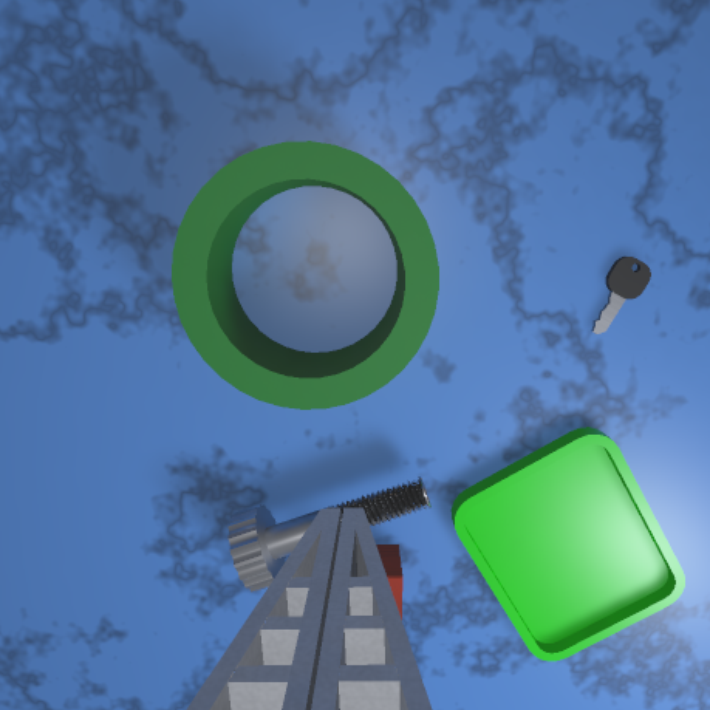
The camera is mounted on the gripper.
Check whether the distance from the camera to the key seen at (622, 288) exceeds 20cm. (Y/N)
Y.
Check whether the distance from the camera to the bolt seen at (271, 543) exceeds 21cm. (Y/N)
Y.
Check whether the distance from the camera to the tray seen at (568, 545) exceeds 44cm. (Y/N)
N.
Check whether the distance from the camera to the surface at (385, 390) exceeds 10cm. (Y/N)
Y.
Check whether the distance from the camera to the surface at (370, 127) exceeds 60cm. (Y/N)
N.
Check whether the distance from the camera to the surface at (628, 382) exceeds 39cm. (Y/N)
N.
